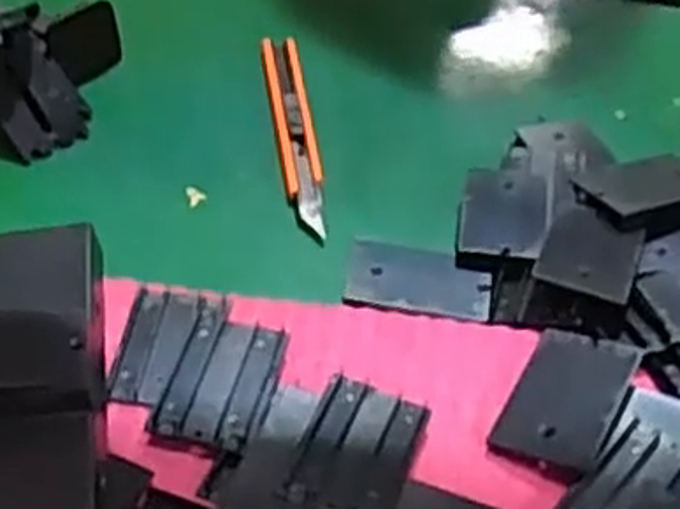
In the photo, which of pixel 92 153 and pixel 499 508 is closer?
pixel 499 508

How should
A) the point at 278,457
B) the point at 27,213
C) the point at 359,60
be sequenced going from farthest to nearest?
the point at 359,60, the point at 27,213, the point at 278,457

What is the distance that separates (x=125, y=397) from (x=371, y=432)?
0.085 metres

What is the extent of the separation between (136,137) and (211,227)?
0.220 ft

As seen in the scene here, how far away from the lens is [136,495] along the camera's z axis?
1.183 ft

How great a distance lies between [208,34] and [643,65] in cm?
21.7

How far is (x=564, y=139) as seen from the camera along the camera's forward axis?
1.734ft

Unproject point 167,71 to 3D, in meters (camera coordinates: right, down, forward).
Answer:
(-0.081, -0.086, 0.553)

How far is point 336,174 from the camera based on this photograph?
1.646ft

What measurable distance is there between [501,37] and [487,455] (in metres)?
0.277

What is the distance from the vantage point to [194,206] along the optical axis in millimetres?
485

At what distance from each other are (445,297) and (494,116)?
135 mm

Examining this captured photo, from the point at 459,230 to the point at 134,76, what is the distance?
18.0 cm

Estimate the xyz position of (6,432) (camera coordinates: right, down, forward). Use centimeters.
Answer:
(-10.2, 5.5, 35.7)

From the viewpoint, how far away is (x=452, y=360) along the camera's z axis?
423 mm

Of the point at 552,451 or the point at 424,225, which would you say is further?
the point at 424,225

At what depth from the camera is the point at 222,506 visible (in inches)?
14.18

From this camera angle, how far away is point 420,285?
452 mm

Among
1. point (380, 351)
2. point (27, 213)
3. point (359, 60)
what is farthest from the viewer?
point (359, 60)

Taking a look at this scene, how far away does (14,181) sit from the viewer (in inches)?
19.10

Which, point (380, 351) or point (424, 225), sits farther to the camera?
point (424, 225)

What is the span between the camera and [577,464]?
381 mm

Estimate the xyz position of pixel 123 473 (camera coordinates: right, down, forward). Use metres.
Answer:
(-0.068, 0.068, 0.365)
